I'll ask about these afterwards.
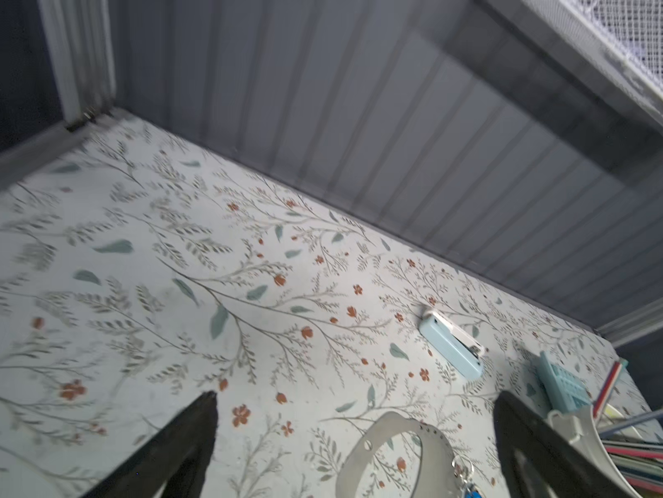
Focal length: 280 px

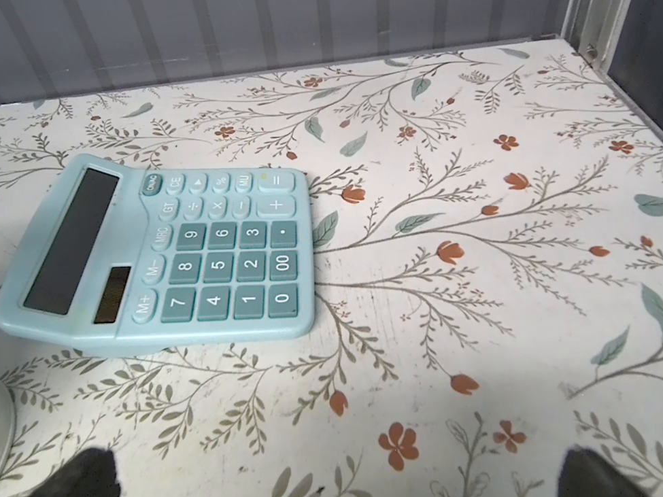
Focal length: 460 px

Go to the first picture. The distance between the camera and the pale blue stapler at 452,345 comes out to 401mm.
